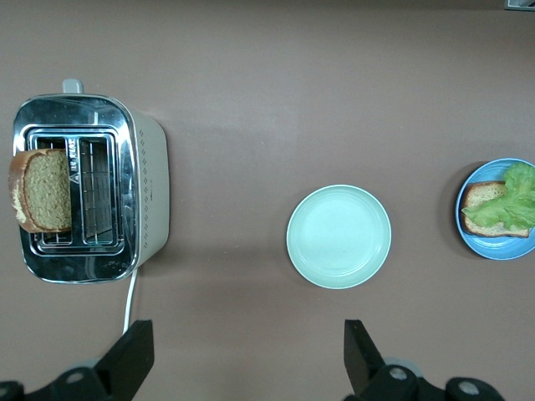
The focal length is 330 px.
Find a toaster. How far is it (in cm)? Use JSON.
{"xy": [114, 145], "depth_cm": 41.3}
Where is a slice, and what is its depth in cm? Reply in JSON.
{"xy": [39, 192], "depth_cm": 38.9}
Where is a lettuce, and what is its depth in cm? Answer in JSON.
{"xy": [513, 209], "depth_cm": 60.2}
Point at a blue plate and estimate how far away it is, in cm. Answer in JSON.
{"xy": [502, 248], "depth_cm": 63.6}
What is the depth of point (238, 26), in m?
0.58
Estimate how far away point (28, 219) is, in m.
0.38
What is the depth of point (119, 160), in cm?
41.4
